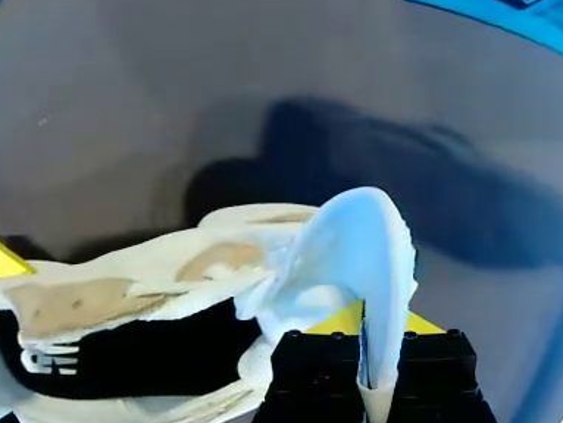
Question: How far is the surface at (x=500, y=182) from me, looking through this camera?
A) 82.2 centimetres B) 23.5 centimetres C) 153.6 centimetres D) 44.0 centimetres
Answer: B

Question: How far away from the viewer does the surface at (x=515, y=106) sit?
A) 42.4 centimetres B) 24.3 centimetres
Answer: B

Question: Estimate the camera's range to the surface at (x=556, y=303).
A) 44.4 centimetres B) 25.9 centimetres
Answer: B

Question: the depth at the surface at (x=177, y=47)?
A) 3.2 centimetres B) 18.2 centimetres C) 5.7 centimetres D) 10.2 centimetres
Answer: B

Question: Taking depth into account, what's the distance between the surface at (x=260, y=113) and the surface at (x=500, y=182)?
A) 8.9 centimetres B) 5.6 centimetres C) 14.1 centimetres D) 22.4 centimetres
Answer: D

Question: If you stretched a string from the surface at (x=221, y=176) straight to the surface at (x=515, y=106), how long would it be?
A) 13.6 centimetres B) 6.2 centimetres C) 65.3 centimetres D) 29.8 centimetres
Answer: D

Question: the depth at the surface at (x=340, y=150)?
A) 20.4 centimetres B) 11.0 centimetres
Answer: A

